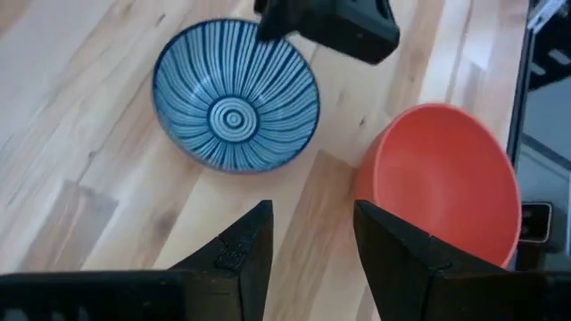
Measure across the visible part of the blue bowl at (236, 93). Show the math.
Actual size ≈ 11.7 cm
Edge pixels: (235, 20), (235, 171)
Apparent size = 171 − 20 = 151 px
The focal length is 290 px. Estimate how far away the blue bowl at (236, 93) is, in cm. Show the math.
Depth = focal length × actual size / apparent size = 290 × 11.7 / 151 = 22.5 cm
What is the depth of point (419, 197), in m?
0.297
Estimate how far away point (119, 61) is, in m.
0.241
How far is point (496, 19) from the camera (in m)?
0.427
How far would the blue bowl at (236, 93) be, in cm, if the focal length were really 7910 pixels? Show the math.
Depth = focal length × actual size / apparent size = 7910 × 11.7 / 151 = 612.9 cm
